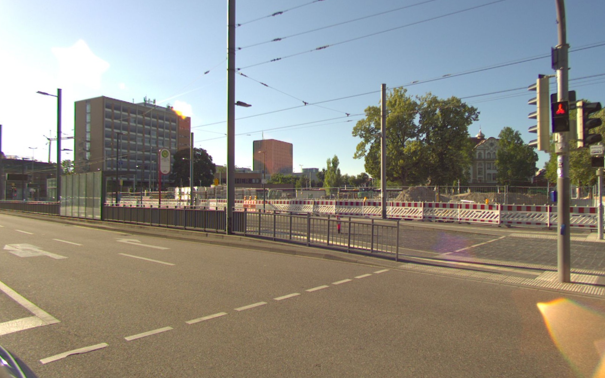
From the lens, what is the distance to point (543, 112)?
6.81 m

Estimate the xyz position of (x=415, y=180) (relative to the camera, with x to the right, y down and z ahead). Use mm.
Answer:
(20891, -1470, 67966)

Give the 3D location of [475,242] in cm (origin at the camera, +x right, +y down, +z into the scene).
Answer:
(663, 198, 1405)

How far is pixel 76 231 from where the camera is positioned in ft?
67.7

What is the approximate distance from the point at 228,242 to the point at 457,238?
30.4ft

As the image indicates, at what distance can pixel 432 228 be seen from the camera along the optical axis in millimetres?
17833

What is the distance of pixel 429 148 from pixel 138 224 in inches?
2068

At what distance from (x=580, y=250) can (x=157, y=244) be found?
561 inches

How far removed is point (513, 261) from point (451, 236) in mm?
6440

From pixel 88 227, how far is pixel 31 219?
12.4 m

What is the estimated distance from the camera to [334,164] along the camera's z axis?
2352 inches

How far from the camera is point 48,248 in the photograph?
12.8m

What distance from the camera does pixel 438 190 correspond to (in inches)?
2685

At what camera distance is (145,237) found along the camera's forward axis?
52.4ft

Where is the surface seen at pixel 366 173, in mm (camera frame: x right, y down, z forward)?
(11954, -2936, 69459)

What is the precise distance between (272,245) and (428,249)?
508 cm

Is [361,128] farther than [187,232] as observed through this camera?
Yes

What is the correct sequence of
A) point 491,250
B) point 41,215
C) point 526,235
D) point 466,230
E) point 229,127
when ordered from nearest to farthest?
point 491,250
point 229,127
point 526,235
point 466,230
point 41,215

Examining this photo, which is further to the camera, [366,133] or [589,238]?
[366,133]

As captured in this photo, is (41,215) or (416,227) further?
(41,215)

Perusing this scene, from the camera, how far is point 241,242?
12.3 m

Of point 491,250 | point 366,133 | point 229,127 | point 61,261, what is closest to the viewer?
point 61,261

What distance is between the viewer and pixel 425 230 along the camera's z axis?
1700cm
